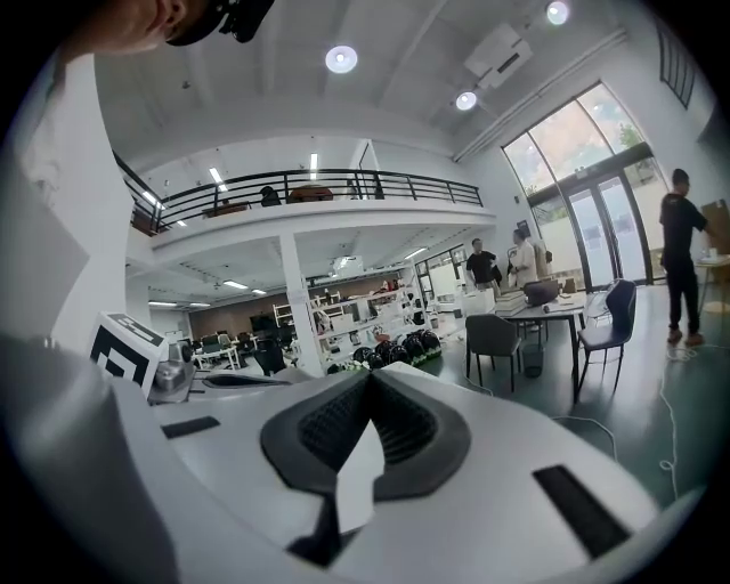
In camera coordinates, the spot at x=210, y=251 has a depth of 7.3 ft.
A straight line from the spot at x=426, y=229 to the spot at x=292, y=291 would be 12.5 ft long.
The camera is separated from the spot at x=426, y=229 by 14.8 ft.
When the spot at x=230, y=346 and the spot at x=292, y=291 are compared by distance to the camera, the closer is the spot at x=292, y=291.
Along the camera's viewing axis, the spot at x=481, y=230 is 15.1 ft out.
